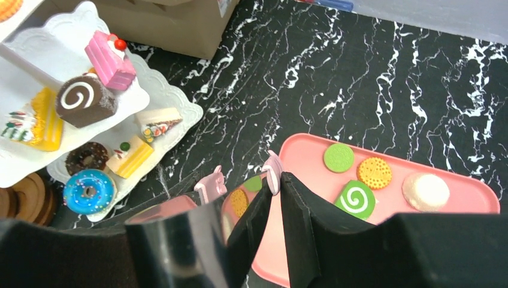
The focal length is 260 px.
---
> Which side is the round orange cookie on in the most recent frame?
right
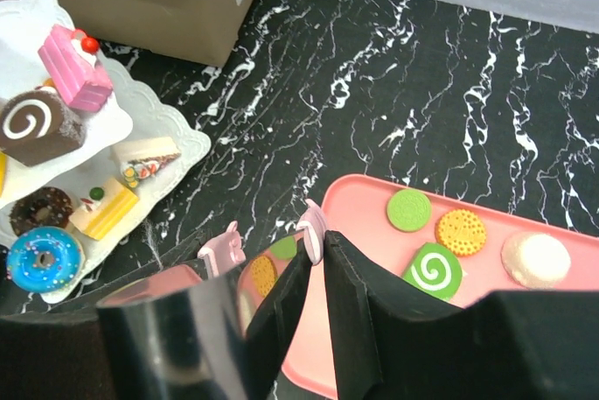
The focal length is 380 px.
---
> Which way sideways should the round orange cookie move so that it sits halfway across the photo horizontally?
left
